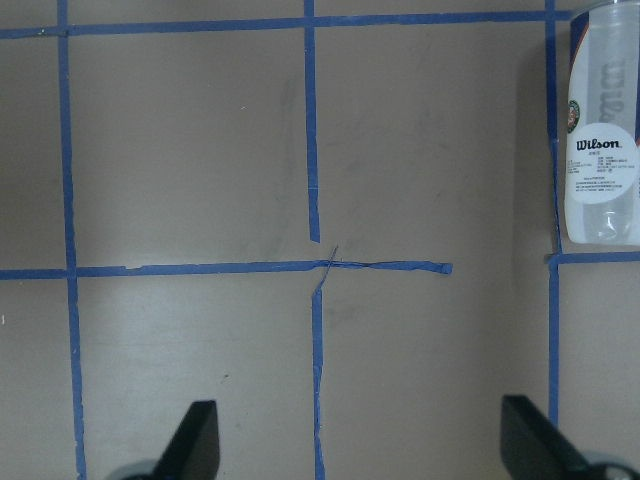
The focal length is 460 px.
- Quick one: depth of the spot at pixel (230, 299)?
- 466 mm.
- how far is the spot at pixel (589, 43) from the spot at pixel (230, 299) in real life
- ~403 mm
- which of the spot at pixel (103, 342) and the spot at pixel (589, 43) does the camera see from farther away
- The spot at pixel (103, 342) is the more distant one.
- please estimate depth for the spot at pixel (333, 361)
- The depth is 468 mm.
